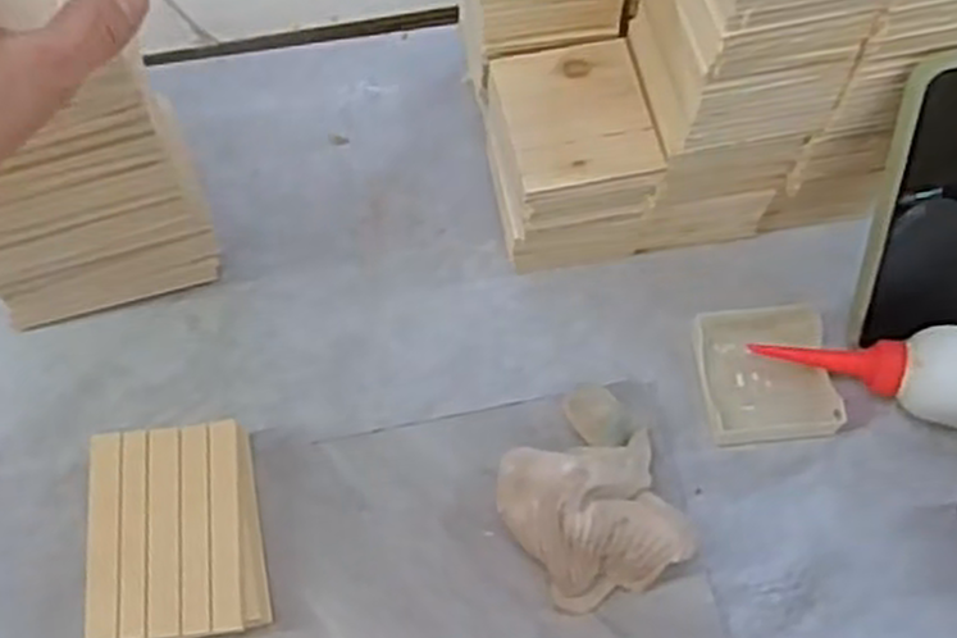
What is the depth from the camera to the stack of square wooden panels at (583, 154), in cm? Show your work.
Edge pixels: (560, 48), (597, 261)
Real size across the line of sight ≈ 12.0 cm
Apparent size = √((597 − 560)² + (261 − 48)²) = 216 px
Focal length ≈ 1000 px
Distance from the camera = focal length × real size ÷ apparent size = 1000 × 12.0 ÷ 216 = 55.6 cm
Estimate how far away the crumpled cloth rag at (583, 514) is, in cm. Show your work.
Edge pixels: (565, 397), (677, 566)
Real size across the line of sight ≈ 10.3 cm
Apparent size = √((677 − 565)² + (566 − 397)²) = 203 px
Distance from the camera = focal length × real size ÷ apparent size = 1000 × 10.3 ÷ 203 = 50.7 cm
